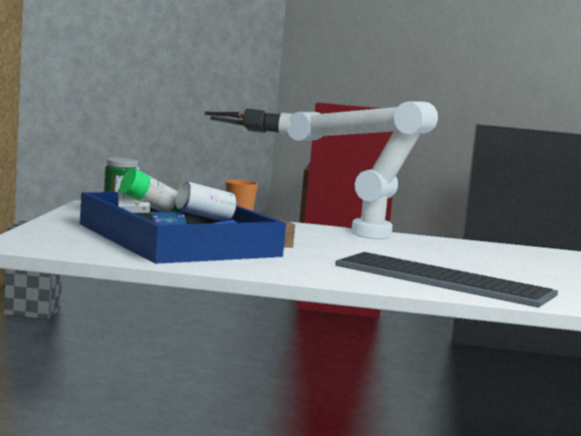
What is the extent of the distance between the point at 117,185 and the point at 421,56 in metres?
2.96

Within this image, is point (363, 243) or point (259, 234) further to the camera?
point (363, 243)

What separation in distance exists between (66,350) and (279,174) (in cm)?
260.5

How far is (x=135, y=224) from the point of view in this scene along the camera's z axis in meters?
2.00

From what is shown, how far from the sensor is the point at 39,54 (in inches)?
195.41

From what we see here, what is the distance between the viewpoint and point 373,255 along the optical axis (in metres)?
2.10

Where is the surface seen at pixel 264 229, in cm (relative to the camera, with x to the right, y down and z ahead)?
(-5.4, 2.4, 205.0)

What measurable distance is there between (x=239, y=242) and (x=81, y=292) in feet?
8.19

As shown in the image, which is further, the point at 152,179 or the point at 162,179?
the point at 162,179

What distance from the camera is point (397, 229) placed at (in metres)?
5.15

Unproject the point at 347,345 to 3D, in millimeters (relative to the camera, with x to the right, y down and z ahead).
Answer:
(226, 508, 3912)

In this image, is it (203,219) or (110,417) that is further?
(110,417)

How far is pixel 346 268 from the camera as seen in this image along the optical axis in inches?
80.12

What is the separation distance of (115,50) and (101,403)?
261.8 cm

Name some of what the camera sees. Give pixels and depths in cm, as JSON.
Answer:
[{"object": "bottle", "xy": [148, 191], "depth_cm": 214.6}, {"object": "keyboard", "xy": [449, 279], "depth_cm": 194.2}]

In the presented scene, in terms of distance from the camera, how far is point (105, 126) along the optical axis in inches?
207.24

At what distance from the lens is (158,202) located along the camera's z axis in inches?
85.35

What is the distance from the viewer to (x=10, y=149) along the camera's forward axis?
4.26 meters
